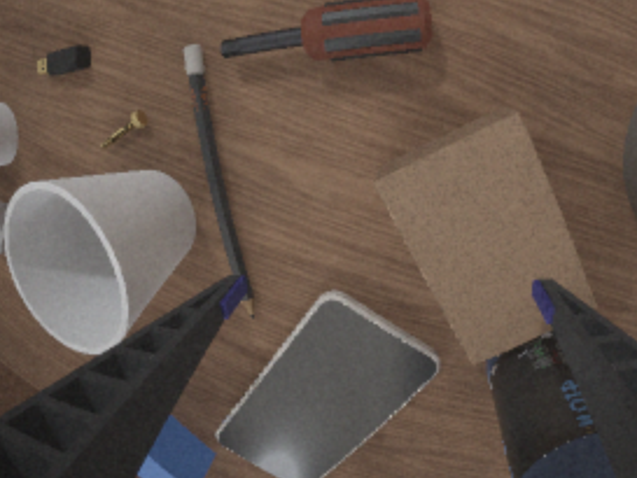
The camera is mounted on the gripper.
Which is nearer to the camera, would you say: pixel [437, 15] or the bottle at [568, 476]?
the bottle at [568, 476]
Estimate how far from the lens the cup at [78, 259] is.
~20.7 centimetres
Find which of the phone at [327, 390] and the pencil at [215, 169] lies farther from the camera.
the phone
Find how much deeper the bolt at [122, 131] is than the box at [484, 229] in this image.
~5.3 centimetres
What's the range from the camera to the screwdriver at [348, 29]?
~15.8 centimetres
